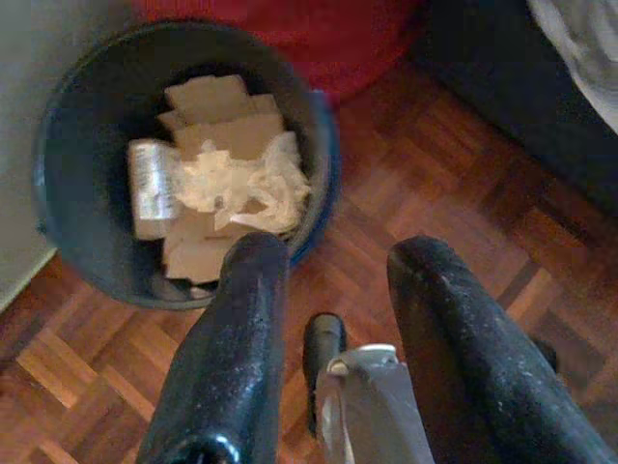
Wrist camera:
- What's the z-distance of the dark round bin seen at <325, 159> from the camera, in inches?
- Around 15.8 inches.
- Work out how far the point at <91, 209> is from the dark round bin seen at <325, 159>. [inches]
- Around 10.6 inches.
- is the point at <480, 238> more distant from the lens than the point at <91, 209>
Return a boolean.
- True
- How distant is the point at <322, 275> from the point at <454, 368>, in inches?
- Around 22.0 inches.
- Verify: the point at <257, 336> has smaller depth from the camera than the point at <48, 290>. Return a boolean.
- True
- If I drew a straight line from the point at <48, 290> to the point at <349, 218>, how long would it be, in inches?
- Around 19.6 inches.
